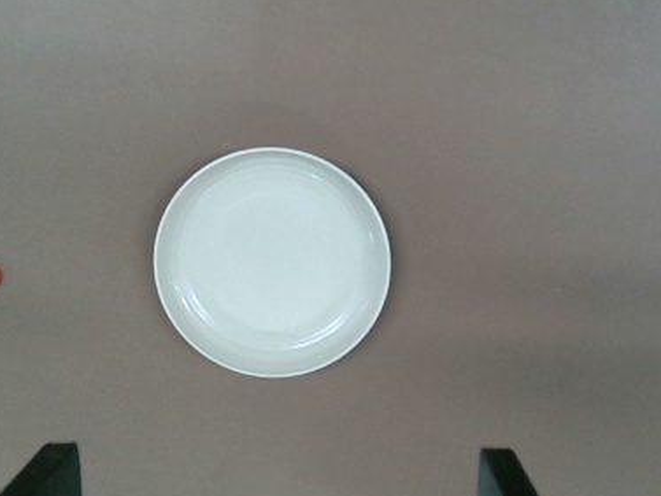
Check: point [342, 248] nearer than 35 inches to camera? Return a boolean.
True
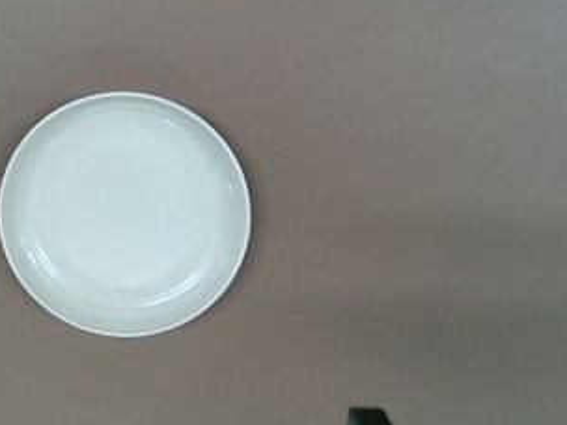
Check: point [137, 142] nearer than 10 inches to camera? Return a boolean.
False
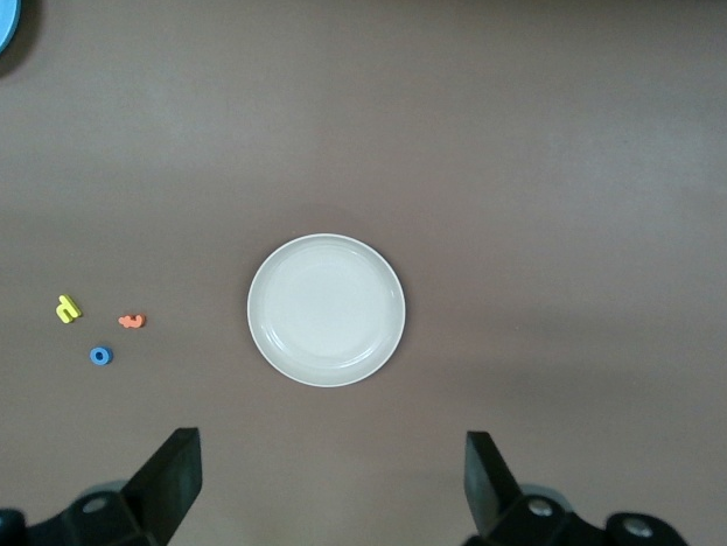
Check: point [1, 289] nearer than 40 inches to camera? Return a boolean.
True
